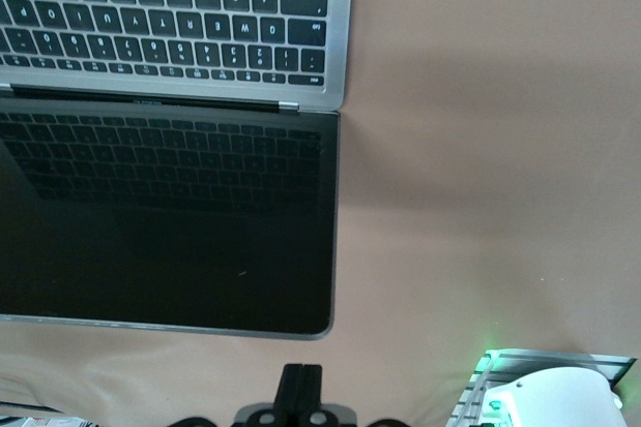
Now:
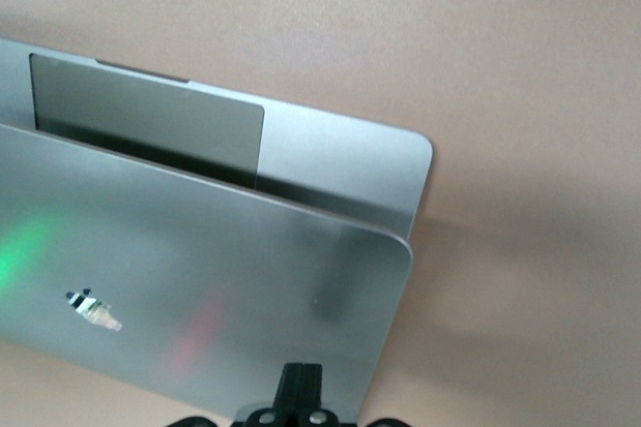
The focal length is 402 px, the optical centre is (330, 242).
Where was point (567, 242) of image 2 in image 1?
out of view
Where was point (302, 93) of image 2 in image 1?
out of view
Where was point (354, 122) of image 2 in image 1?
out of view
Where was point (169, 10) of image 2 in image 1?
out of view
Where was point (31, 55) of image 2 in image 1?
out of view
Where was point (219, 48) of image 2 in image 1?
out of view
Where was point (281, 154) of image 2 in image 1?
out of view
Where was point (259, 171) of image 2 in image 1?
out of view
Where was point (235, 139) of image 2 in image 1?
out of view
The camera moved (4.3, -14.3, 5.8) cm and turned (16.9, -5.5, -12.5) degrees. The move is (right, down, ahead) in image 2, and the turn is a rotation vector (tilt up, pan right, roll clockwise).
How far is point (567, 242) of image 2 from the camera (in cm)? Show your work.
In image 1: out of view, so can't triangulate
Depth by eye: about 19.6 cm
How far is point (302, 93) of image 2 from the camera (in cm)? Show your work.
In image 1: out of view, so can't triangulate
Depth by eye: about 19.8 cm
